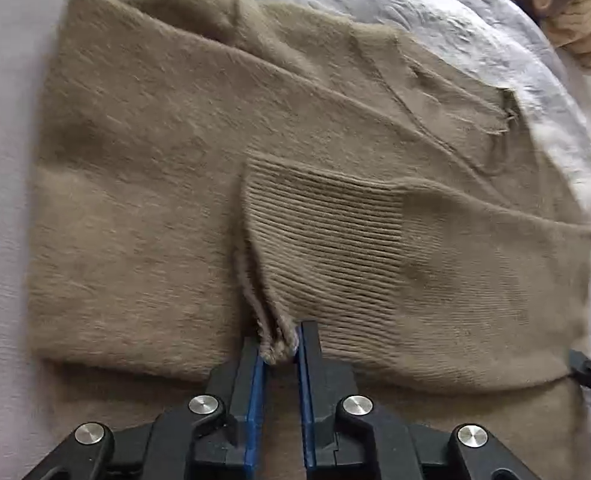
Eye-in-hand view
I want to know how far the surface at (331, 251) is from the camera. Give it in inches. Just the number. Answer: 6.0
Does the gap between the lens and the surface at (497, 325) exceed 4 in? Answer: Yes.
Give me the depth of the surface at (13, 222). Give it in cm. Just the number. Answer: 10.2
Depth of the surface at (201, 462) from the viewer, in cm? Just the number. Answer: 6.4
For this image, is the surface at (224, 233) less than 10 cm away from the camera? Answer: No.
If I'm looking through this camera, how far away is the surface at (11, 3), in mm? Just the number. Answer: 105
